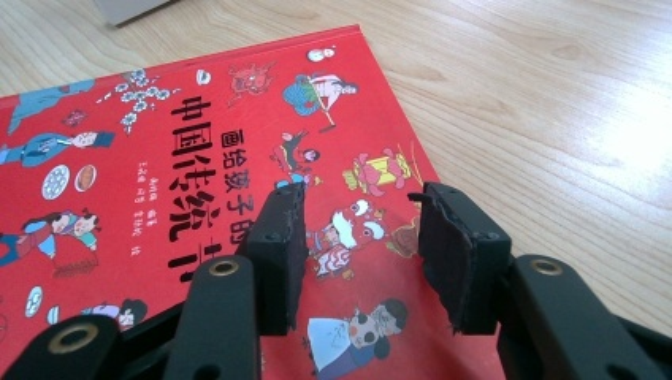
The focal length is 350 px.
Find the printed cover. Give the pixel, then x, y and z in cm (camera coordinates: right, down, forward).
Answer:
(159, 159), at (-7.3, -1.3, 14.2)

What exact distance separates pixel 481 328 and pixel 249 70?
151 mm

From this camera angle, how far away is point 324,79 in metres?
0.163

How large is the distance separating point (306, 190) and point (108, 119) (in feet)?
0.339

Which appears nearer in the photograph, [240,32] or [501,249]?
[501,249]

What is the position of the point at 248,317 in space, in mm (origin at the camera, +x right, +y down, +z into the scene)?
(-14, 20, 55)

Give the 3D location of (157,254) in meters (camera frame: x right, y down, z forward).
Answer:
(-0.061, 0.022, 0.118)

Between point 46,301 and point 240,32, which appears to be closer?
point 46,301

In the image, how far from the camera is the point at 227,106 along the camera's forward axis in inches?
6.16

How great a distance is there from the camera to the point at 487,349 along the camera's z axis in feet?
0.293

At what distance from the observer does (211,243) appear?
11.9cm

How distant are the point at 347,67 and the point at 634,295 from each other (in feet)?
0.467

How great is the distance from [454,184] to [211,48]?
0.523ft

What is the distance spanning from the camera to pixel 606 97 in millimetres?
160

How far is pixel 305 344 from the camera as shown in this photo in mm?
100

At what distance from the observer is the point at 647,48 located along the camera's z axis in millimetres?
177

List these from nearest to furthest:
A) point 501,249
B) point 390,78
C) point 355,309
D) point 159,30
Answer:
point 501,249 < point 355,309 < point 390,78 < point 159,30

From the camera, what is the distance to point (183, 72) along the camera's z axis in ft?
0.569
